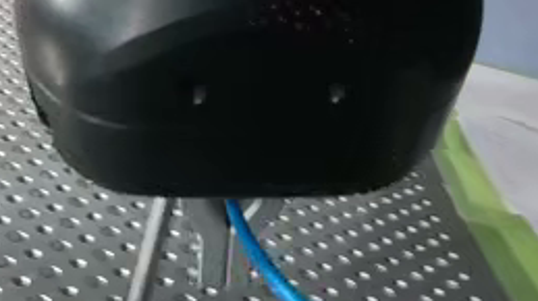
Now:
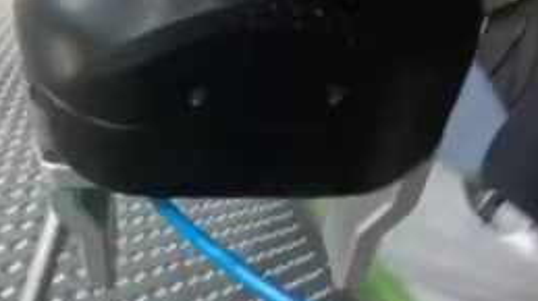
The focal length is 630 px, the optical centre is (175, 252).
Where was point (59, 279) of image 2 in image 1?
[173, 234]
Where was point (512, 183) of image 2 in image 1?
out of view
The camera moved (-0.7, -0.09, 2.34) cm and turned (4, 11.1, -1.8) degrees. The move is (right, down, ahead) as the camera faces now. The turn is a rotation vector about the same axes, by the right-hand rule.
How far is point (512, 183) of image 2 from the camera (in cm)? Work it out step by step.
Same point in image 1: out of view, so can't triangulate
Depth ≈ 79.4 cm
